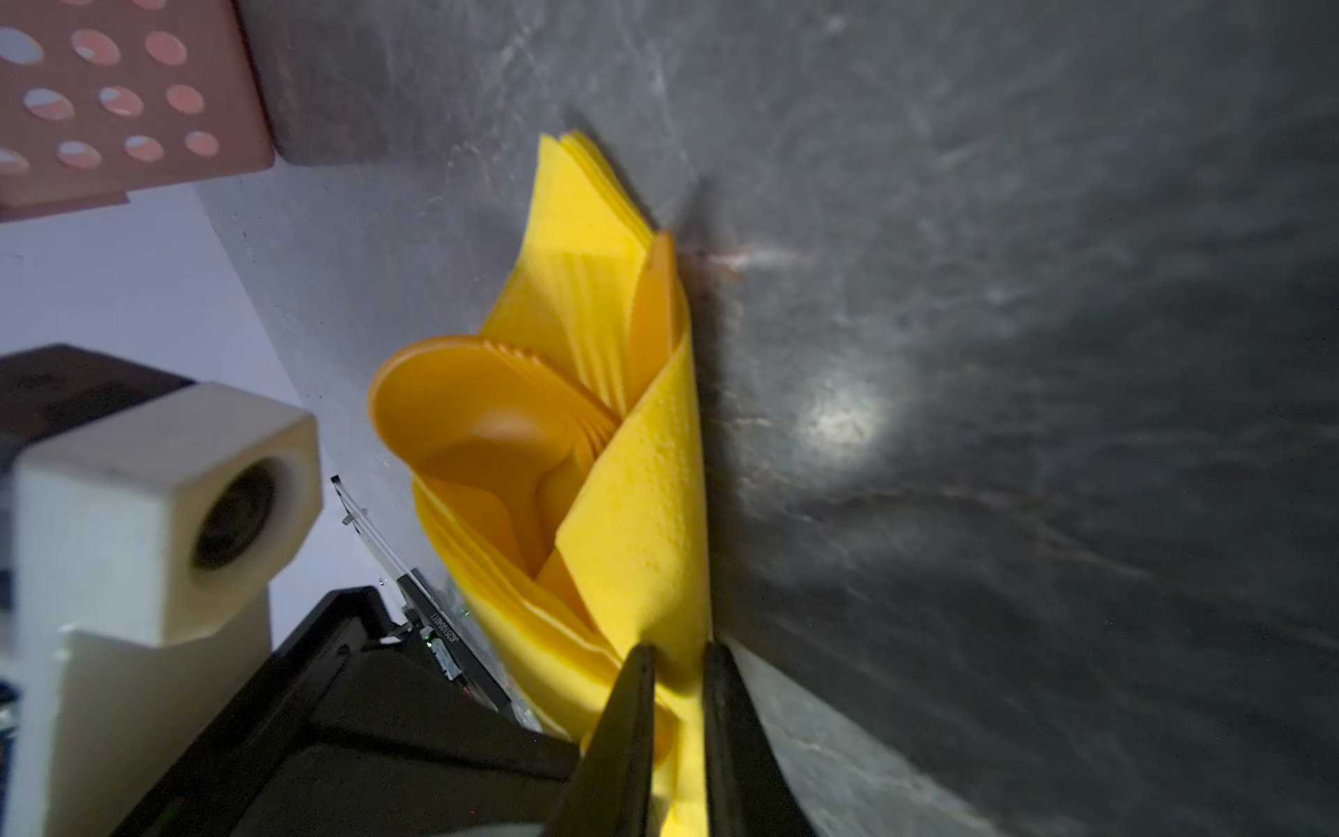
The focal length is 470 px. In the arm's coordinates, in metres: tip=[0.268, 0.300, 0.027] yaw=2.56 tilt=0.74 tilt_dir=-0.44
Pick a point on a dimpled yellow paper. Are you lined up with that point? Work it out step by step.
Dimpled yellow paper: at (630, 553)
Where the gripper would land, going straight down: (671, 669)
Offset right in the image ≈ -0.010 m
Offset up in the image ≈ 0.026 m
Image right, in the arm's axes = (cos(yaw), sin(yaw)) = (cos(2.56), sin(2.56)) = (-0.836, 0.549)
Image up, in the arm's axes = (-sin(yaw), cos(yaw)) = (-0.549, -0.836)
Move = offset right · image right + offset up · image up = -0.010 · (-0.836, 0.549) + 0.026 · (-0.549, -0.836) = (-0.006, -0.027) m
New position = tip + move = (0.268, 0.300) + (-0.006, -0.027) = (0.262, 0.273) m
Length of the move = √((-0.006)² + (-0.027)²) = 0.028 m
Lined up (within 0.02 m)? 0.028 ≥ 0.02, so no
